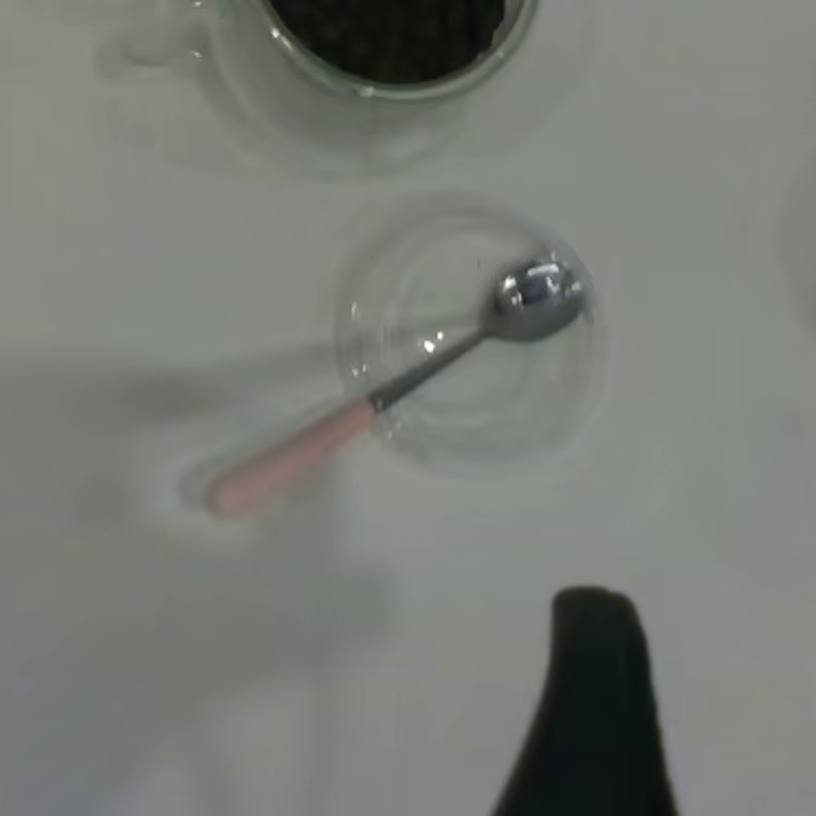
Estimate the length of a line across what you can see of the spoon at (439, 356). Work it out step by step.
True size ≈ 14.4 cm
Opposite edges: (205, 495), (576, 275)
Size in pixels = √((576 - 205)² + (495 - 275)²) = 431 px
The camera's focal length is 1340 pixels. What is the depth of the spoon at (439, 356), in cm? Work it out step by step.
Distance = focal length × true size / size in pixels = 1340 × 14.4 / 431 = 44.8 cm
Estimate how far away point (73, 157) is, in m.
0.426
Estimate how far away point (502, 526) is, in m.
0.448
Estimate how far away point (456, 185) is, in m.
0.455
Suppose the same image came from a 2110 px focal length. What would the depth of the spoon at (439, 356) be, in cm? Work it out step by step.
Distance = focal length × true size / size in pixels = 2110 × 14.4 / 431 = 70.5 cm
